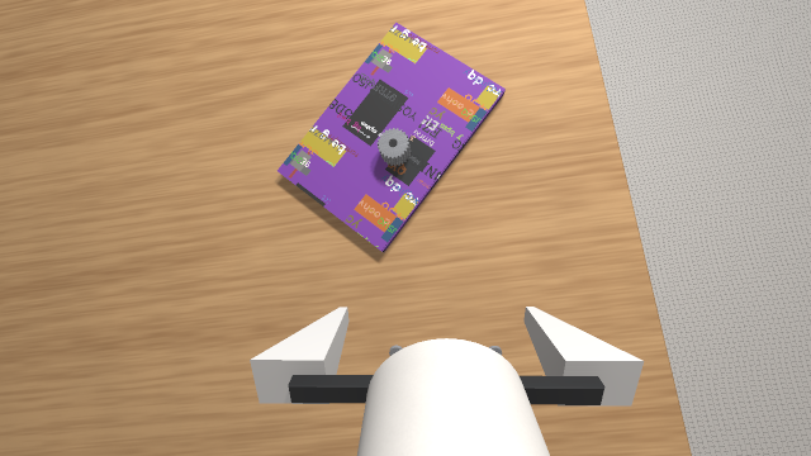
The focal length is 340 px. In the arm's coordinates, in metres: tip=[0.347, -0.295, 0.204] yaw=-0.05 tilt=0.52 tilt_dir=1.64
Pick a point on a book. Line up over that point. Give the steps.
Book: pixel (376, 103)
Spot straight below the gripper: (437, 301)
Error right in the picture ≈ -0.051 m
Error up in the picture ≈ 0.177 m
Picture right, in the arm's axes = (cos(yaw), sin(yaw)) = (cos(-0.05), sin(-0.05)) = (0.999, -0.050)
Picture up, in the arm's axes = (-sin(yaw), cos(yaw)) = (0.050, 0.999)
Move = error right × picture right + error up × picture up = -0.051 × (0.999, -0.050) + 0.177 × (0.050, 0.999) = (-0.042, 0.179) m
Target = tip + move = (0.347, -0.295) + (-0.042, 0.179) = (0.305, -0.116) m
Length of the move = √((-0.042)² + 0.179²) = 0.184 m
Already lined up (within 0.02 m)? 0.184 ≥ 0.02, so no
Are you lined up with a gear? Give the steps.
Gear: pixel (397, 152)
Spot straight below the gripper: (437, 301)
Error right in the picture ≈ -0.030 m
Error up in the picture ≈ 0.121 m
Picture right, in the arm's axes = (cos(yaw), sin(yaw)) = (cos(-0.05), sin(-0.05)) = (0.999, -0.050)
Picture up, in the arm's axes = (-sin(yaw), cos(yaw)) = (0.050, 0.999)
Move = error right × picture right + error up × picture up = -0.030 × (0.999, -0.050) + 0.121 × (0.050, 0.999) = (-0.024, 0.122) m
Target = tip + move = (0.347, -0.295) + (-0.024, 0.122) = (0.323, -0.173) m
Length of the move = √((-0.024)² + 0.122²) = 0.124 m
Lined up (within 0.02 m)? 0.124 ≥ 0.02, so no
